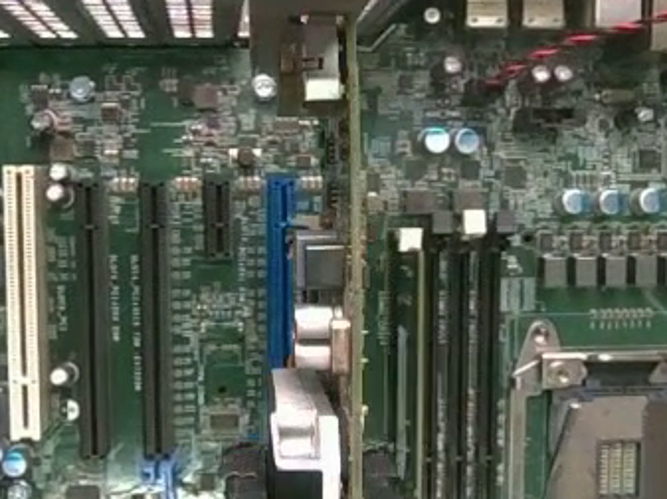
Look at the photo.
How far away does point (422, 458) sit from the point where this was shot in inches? 10.4 inches
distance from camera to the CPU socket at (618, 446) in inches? 10.9 inches
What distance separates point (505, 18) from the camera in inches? 9.7 inches
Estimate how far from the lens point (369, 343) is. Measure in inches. 10.3 inches
